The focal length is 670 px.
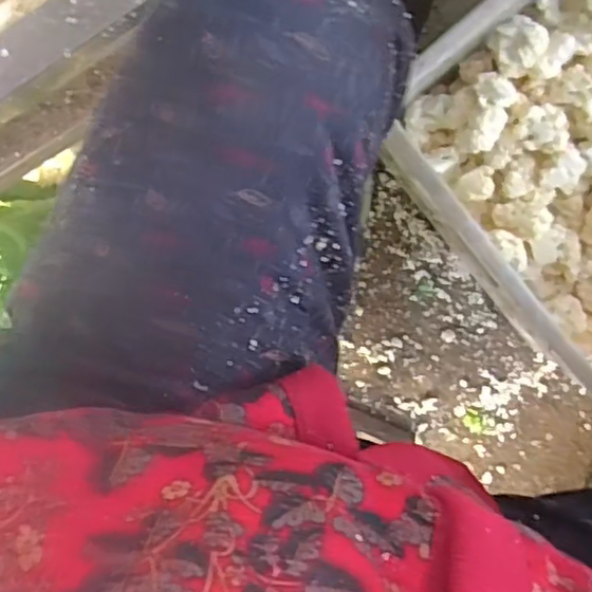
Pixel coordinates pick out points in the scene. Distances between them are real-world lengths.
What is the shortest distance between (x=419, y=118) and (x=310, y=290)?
33.7 cm

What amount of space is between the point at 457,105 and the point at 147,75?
1.286 ft

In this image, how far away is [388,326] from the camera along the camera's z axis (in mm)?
824

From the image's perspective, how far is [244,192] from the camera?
32.5 cm

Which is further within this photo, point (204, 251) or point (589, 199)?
point (589, 199)

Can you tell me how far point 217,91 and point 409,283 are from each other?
1.786ft

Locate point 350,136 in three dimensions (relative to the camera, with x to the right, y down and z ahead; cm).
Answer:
(2.8, -8.2, 33.9)

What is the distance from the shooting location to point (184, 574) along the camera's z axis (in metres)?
0.17

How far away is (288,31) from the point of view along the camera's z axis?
0.30m

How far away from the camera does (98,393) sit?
0.34 metres

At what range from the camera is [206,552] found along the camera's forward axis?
0.601 feet

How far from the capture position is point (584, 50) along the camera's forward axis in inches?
22.84

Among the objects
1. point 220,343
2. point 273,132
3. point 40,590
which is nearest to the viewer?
point 40,590

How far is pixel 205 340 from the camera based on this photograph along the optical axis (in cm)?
34.3

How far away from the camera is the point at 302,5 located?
0.29m

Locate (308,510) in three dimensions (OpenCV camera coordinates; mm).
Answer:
(4, 66, 208)

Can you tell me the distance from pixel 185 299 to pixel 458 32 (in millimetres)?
327

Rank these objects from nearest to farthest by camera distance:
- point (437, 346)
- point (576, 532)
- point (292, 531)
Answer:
point (292, 531) < point (576, 532) < point (437, 346)

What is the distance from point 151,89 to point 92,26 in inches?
3.35

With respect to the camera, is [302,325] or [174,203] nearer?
[174,203]

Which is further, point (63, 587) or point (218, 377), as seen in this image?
point (218, 377)

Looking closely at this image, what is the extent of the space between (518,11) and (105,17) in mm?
417

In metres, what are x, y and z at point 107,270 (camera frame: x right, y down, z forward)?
(-0.095, -0.013, 0.333)
